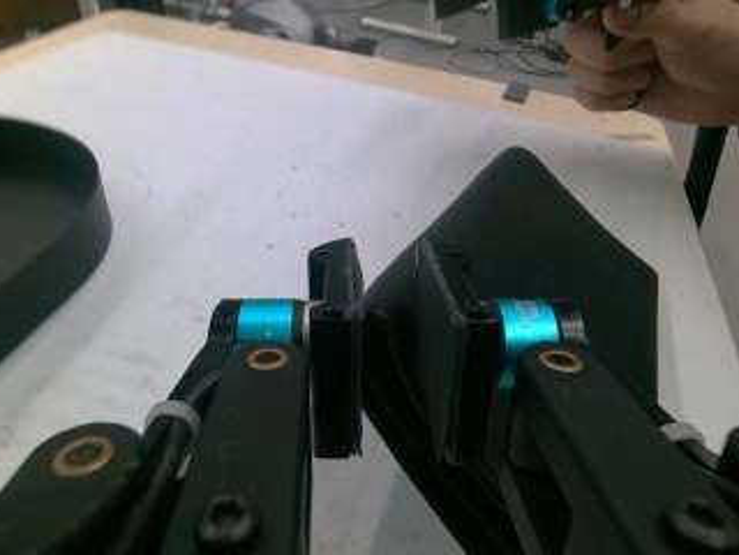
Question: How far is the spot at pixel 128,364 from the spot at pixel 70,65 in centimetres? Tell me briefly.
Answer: Roughly 32.6 centimetres in a straight line.

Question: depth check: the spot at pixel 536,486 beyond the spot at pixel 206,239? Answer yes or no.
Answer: no

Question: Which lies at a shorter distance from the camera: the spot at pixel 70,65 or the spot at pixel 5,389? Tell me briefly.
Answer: The spot at pixel 5,389.

